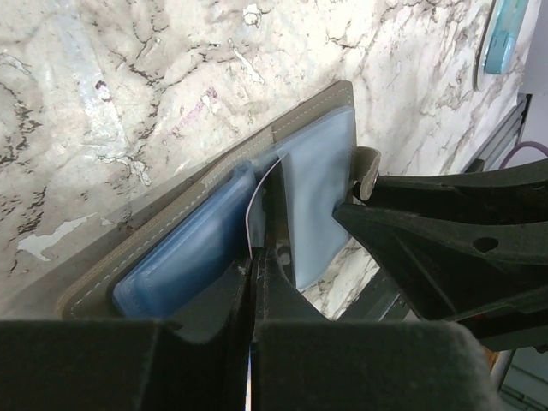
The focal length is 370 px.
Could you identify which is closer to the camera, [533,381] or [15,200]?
[15,200]

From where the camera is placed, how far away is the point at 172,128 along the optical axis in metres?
0.12

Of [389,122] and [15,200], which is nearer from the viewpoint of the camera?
[15,200]

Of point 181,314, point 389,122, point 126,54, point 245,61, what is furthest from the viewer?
point 389,122

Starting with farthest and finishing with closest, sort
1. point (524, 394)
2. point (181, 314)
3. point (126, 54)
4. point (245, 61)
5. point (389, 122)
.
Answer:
point (524, 394) → point (389, 122) → point (245, 61) → point (126, 54) → point (181, 314)

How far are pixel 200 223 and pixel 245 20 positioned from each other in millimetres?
72

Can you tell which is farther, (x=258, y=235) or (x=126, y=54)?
(x=258, y=235)

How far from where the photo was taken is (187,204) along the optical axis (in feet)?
0.42

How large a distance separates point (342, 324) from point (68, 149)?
92mm

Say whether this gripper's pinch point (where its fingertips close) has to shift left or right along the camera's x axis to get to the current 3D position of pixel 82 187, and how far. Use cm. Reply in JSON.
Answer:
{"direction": "left", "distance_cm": 4.6}

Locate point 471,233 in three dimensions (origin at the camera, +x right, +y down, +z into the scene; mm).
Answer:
(86, 12, 161)

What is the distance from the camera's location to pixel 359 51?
19.0 cm

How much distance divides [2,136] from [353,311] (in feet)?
0.88

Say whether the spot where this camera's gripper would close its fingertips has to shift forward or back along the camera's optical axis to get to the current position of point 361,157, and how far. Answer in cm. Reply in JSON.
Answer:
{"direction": "forward", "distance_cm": 5.0}

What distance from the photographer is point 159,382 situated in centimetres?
3.4

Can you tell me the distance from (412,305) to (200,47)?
0.17m

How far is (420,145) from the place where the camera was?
0.981 feet

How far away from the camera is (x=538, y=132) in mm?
604

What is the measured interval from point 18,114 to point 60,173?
1.7 centimetres

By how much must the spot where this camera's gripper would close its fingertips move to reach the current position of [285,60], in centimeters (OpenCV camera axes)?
(1.2, -7.9, 0.2)

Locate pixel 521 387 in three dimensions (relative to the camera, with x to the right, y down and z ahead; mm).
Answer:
(1440, 1061, 2128)

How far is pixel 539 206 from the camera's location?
171 millimetres

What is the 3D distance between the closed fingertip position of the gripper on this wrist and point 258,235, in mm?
8

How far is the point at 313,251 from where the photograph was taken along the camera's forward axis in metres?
0.20

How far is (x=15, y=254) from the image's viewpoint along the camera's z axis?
9.6 centimetres

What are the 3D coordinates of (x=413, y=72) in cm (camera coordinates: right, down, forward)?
(9.4, -8.9, 24.9)
